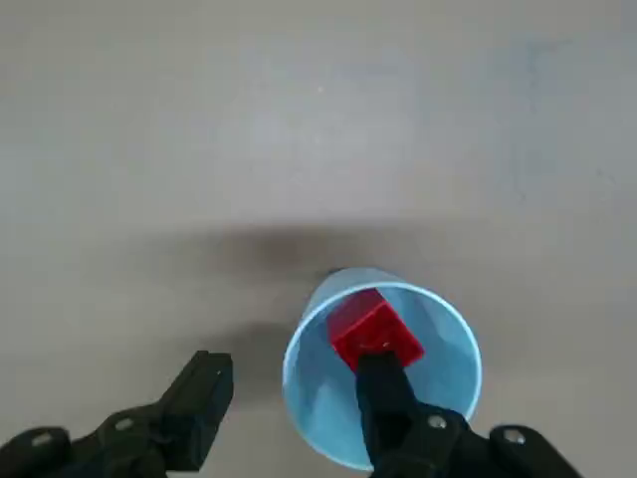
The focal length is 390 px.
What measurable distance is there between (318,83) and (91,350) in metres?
0.200

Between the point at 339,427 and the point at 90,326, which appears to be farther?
the point at 90,326

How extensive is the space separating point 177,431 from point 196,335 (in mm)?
128

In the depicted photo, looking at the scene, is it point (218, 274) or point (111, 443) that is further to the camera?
point (218, 274)

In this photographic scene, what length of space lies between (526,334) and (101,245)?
253 millimetres

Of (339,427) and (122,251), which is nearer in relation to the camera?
(339,427)

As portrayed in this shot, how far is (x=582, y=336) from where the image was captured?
9.17 inches

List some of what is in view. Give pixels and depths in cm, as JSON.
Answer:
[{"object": "red block", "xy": [371, 324], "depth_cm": 17.1}, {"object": "blue cup", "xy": [437, 344], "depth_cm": 17.6}]

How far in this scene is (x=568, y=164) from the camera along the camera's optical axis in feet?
0.719

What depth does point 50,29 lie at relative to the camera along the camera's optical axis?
0.199 meters

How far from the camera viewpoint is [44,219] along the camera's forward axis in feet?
0.693

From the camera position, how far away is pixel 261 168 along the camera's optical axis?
0.212m

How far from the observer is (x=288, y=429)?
233 mm

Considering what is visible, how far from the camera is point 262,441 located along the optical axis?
23.3 centimetres

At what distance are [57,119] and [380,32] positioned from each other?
0.591 feet

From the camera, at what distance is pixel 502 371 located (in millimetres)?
234

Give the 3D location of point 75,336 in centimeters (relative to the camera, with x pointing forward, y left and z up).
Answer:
(22.0, 14.2, -5.4)

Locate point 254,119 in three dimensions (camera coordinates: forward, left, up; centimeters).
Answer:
(20.9, 3.7, 6.7)
